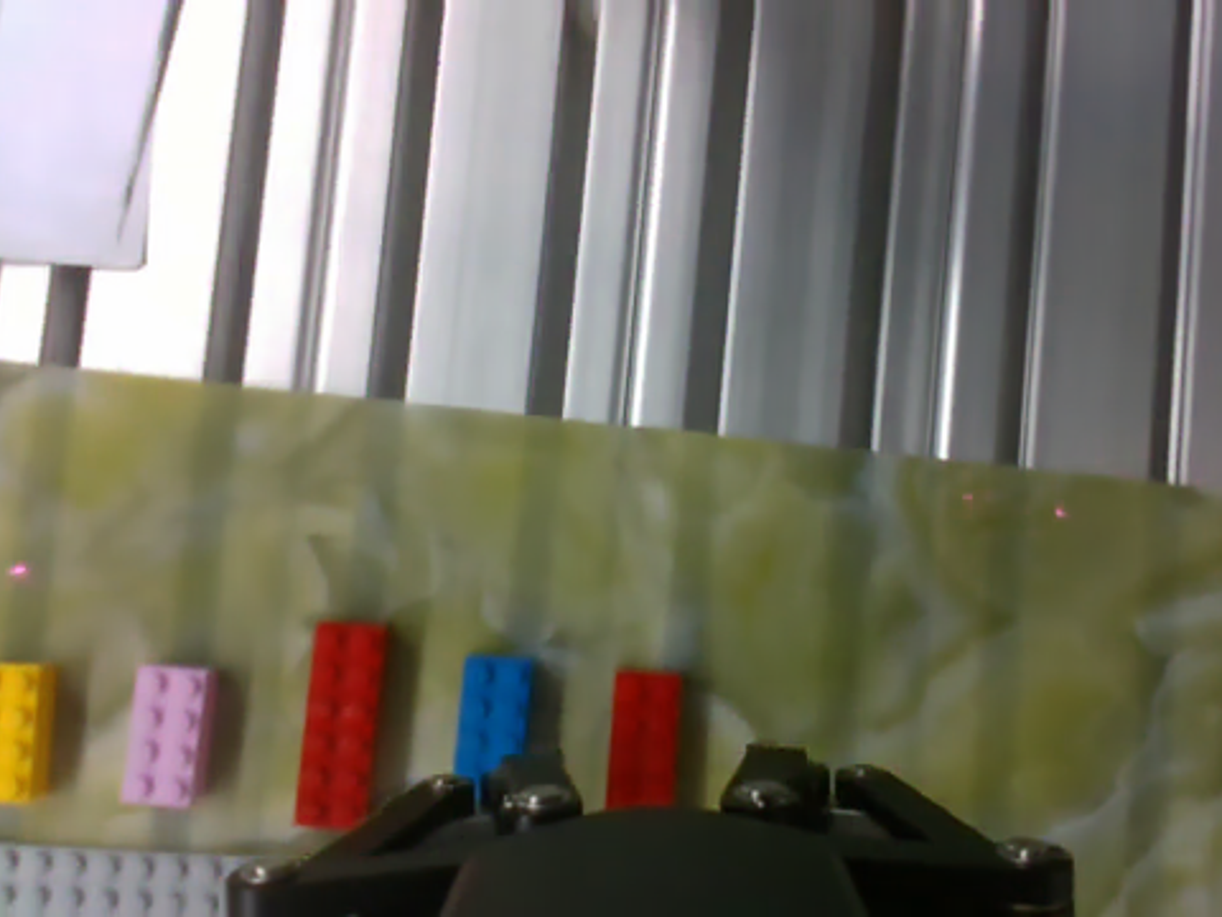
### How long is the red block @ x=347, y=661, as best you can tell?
Roughly 0.046 m.

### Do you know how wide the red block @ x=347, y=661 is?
Roughly 0.015 m.

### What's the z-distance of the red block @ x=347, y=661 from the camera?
Roughly 0.266 m.

